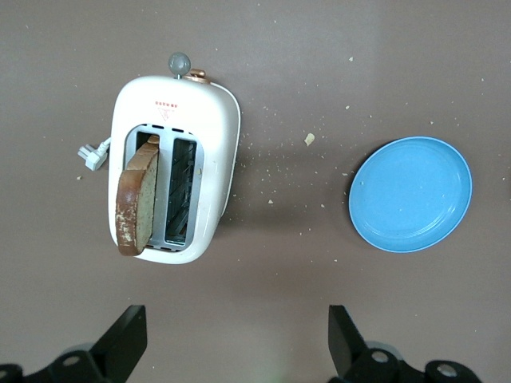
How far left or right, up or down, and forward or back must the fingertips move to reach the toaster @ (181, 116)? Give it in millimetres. 71 left, 131 up and 175 forward
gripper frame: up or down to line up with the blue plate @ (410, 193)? up
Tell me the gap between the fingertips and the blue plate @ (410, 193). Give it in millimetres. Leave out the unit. 447
